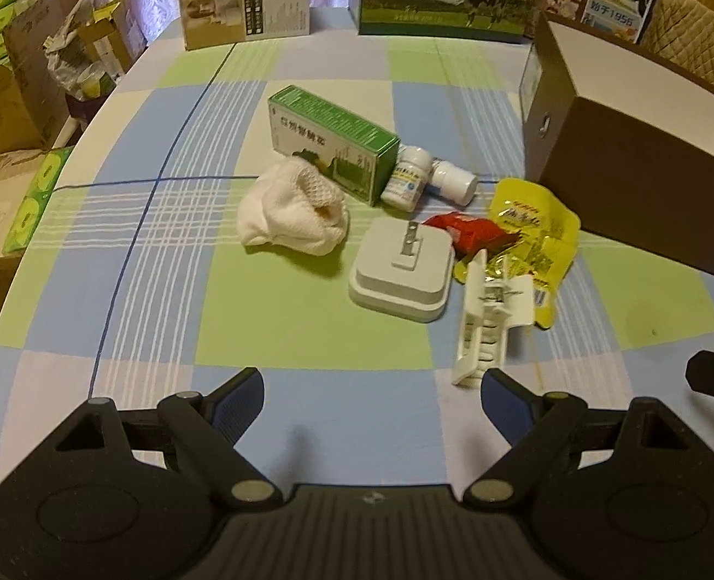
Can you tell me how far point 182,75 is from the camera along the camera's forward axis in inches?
17.00

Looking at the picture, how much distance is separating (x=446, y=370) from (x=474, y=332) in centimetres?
3.4

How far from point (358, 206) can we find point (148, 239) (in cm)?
17.0

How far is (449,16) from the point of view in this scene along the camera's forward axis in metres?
0.497

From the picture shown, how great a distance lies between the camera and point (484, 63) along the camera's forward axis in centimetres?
48.7

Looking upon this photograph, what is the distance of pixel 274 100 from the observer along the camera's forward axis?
304 millimetres

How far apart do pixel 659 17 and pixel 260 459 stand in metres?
0.912

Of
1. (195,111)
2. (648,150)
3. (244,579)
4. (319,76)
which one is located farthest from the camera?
(319,76)

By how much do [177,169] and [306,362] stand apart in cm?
22.2

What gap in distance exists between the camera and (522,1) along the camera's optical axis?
476 millimetres

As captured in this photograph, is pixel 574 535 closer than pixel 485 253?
Yes

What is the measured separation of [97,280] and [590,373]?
0.365m

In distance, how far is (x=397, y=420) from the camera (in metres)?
0.225

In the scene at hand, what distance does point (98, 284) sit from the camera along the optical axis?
0.870 feet

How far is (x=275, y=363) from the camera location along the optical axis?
0.242m

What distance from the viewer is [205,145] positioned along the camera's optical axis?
1.164ft

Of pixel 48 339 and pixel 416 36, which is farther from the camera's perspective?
pixel 416 36

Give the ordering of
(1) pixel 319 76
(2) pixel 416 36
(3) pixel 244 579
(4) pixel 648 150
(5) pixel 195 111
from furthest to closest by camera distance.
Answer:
(2) pixel 416 36 > (1) pixel 319 76 > (5) pixel 195 111 > (4) pixel 648 150 > (3) pixel 244 579

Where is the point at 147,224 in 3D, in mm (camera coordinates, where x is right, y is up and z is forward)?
(-171, 52, 299)

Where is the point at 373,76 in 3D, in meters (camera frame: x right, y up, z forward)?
(0.017, 0.252, 0.438)

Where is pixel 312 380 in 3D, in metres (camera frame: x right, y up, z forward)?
(-0.026, -0.053, 0.238)

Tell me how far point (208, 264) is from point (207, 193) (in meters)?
0.076

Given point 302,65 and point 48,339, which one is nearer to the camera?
point 48,339
